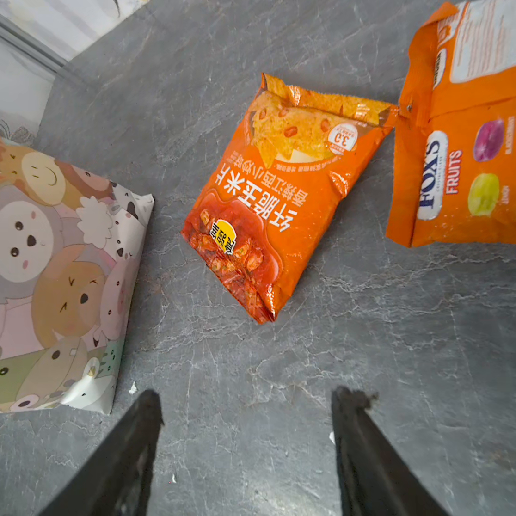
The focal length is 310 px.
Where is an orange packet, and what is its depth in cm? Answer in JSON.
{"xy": [306, 140], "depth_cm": 21.3}
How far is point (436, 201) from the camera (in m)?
0.15
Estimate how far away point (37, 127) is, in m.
0.70
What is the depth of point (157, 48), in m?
0.43
